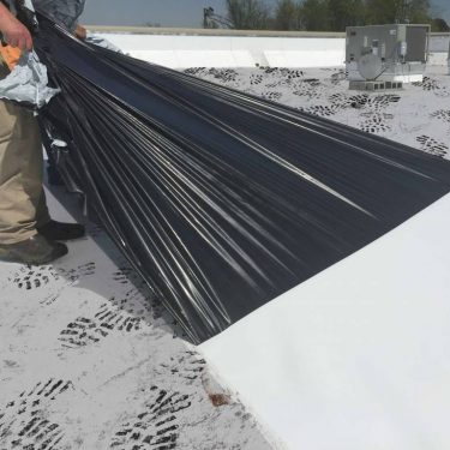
**Question:** how far between the wrinkled plastic film located at (x=223, y=179) and the work boot located at (x=61, y=231)
**Answer:** 0.86 m.

